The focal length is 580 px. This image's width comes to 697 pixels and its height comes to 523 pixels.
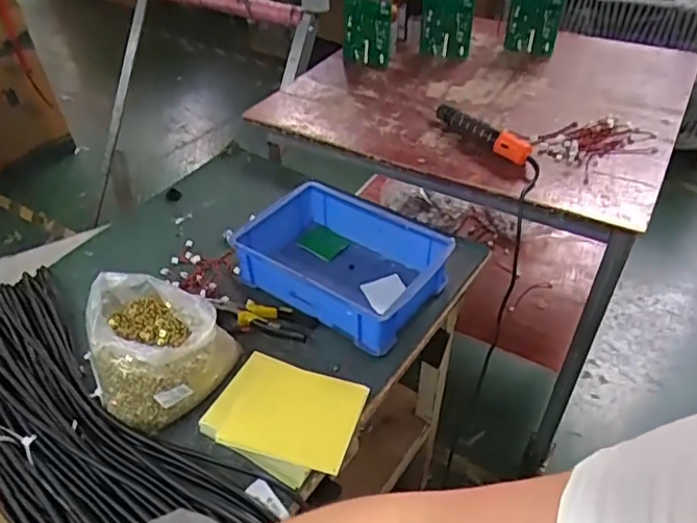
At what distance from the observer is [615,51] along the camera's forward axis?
132.6 centimetres

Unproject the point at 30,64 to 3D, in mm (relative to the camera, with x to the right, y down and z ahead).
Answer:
(-1180, -733, 2160)

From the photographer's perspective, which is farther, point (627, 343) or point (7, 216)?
point (7, 216)

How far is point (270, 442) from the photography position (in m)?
0.69

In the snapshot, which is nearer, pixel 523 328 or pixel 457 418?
pixel 523 328

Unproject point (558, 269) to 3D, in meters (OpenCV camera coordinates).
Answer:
(0.559, 0.021, 1.545)

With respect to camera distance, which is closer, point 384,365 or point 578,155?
point 384,365

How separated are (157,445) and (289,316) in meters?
0.27

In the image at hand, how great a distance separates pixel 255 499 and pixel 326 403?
0.452ft

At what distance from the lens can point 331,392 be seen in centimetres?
73.6

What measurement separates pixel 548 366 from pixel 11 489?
108.9 cm

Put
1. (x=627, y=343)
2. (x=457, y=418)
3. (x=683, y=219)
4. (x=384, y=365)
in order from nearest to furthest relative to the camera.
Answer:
(x=384, y=365), (x=457, y=418), (x=627, y=343), (x=683, y=219)

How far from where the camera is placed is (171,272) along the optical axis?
956mm

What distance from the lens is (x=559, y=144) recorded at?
1146mm

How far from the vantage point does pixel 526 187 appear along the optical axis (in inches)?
40.73

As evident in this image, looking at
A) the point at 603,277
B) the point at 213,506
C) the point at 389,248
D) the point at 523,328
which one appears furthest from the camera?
the point at 523,328

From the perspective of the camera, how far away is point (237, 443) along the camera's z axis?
27.34 inches

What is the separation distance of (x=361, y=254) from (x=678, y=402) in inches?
53.17

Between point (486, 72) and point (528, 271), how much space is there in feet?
1.71

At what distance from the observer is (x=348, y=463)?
115.7cm

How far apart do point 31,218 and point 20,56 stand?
589mm

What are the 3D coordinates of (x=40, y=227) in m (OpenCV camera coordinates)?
(-1.159, -0.127, 2.186)

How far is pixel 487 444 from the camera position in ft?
5.15
